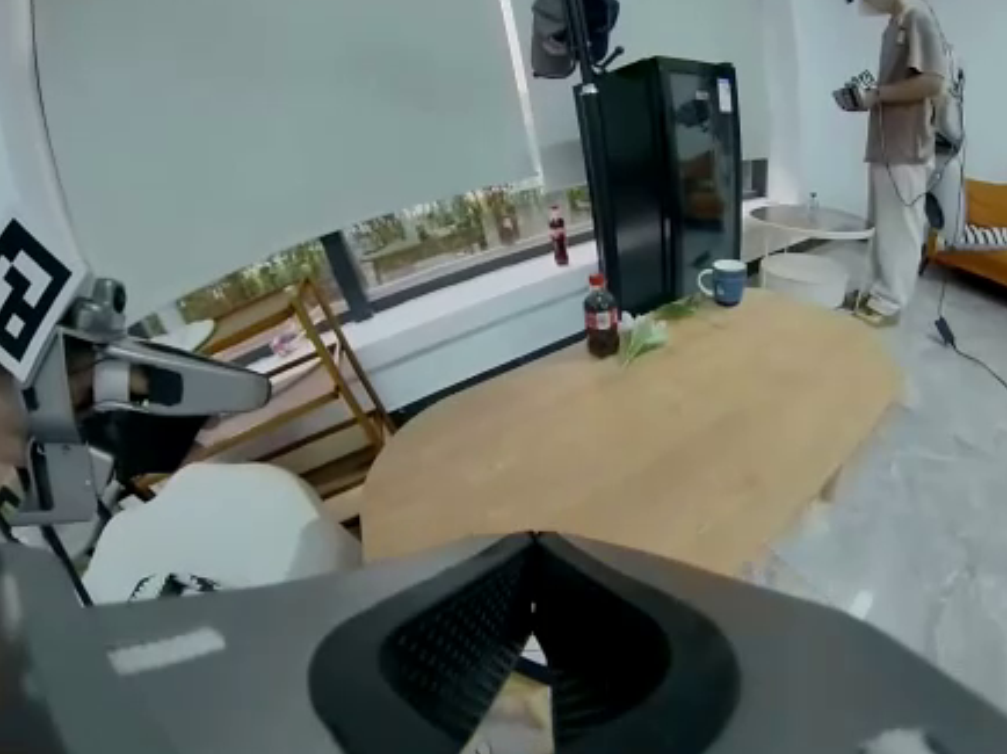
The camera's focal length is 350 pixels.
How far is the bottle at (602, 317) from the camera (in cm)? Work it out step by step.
Real span ≈ 14.6 cm
Opposite edges: (602, 274), (602, 356)
Span in the image = 356 - 274 = 82 px
Depth = focal length × real span / span in the image = 350 × 14.6 / 82 = 62.3 cm
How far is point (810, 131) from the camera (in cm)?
157.8
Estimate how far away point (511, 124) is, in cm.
116.4
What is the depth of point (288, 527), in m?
0.526
